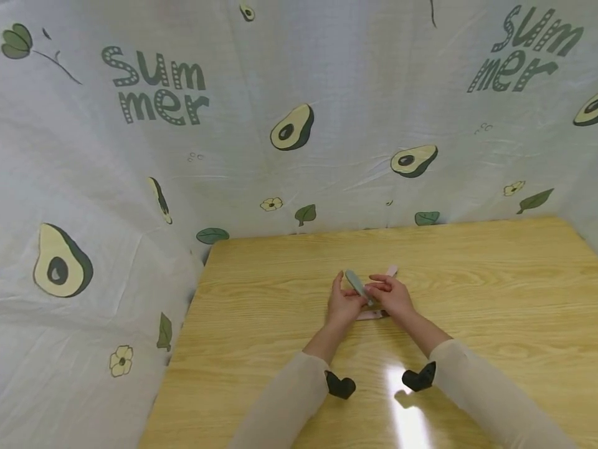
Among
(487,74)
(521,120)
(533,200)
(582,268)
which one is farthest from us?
(533,200)

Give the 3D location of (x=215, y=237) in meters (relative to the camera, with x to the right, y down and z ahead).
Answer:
(-0.243, 0.044, 0.870)

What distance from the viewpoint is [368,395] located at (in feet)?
1.667

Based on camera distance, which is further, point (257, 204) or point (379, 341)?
point (257, 204)

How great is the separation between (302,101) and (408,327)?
0.488 metres

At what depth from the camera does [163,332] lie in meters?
0.603

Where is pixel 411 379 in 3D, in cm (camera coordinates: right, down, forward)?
(17.9, 27.3, 43.6)

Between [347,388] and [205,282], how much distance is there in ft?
1.529

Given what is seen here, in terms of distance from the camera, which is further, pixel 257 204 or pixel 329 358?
pixel 257 204

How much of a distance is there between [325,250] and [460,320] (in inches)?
14.57

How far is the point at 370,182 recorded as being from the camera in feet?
2.182

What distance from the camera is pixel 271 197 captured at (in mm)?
717

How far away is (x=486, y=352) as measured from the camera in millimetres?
520

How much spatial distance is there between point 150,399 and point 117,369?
5.23 inches

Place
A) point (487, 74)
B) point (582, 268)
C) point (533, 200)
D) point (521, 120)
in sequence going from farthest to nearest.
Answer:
point (533, 200)
point (582, 268)
point (521, 120)
point (487, 74)

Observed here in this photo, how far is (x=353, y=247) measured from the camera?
77.4 cm

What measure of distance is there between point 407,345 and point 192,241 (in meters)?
0.582

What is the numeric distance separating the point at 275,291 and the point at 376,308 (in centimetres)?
25.1

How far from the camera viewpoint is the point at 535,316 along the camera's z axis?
549 mm

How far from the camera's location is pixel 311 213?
778mm

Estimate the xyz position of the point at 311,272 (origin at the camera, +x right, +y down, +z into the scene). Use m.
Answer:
(0.033, 0.138, 0.732)

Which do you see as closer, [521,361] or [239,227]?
[521,361]

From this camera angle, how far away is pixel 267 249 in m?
0.828
